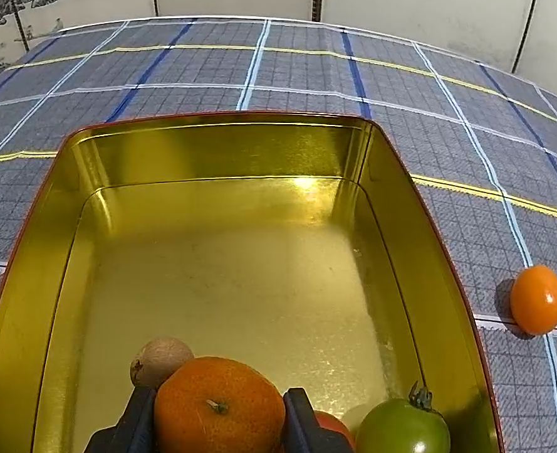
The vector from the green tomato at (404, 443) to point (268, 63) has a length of 14.3 inches.
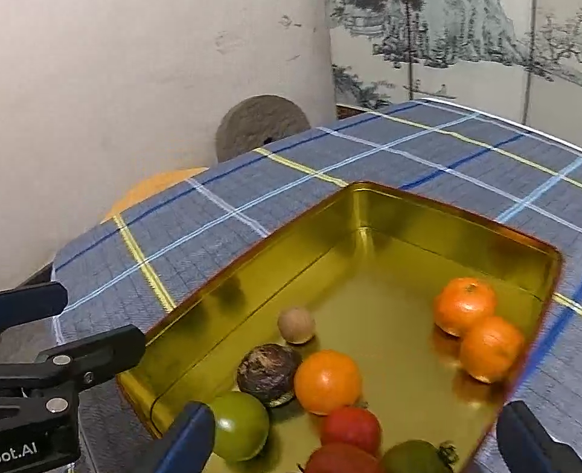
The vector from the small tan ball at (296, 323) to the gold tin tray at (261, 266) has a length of 2.0 inches.
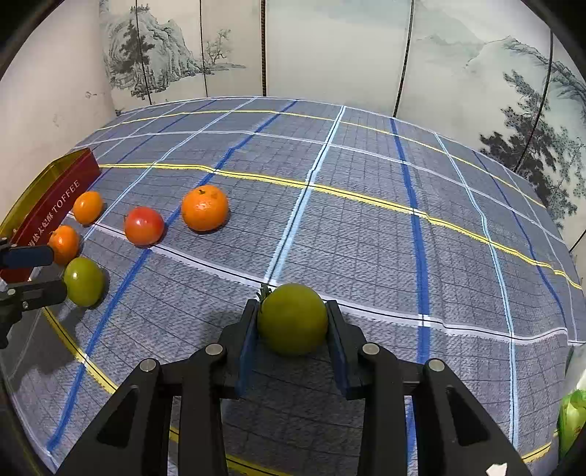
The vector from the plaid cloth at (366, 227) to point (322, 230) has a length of 1.5 inches.
